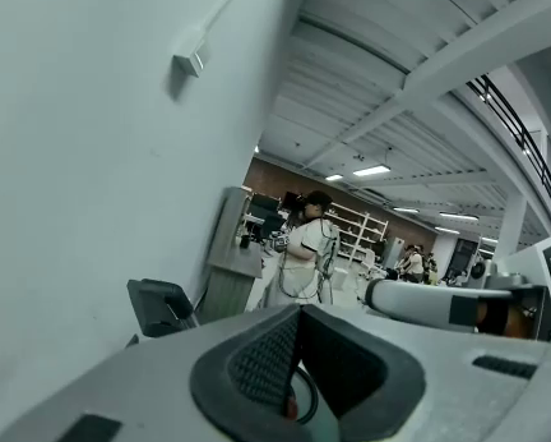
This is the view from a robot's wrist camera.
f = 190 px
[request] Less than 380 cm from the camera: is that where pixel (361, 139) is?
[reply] yes
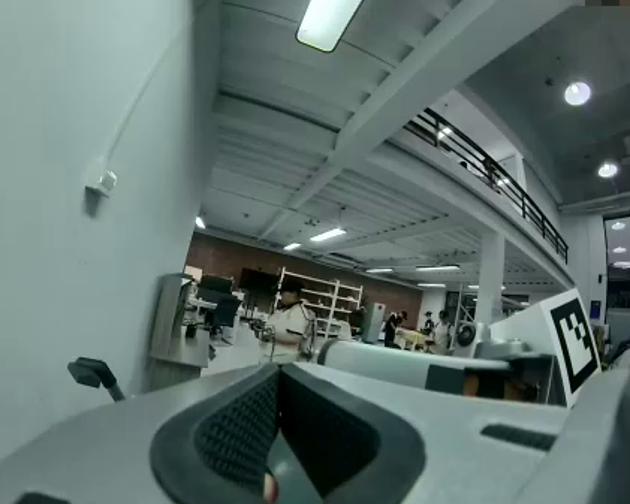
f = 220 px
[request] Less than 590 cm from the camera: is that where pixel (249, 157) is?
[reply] yes
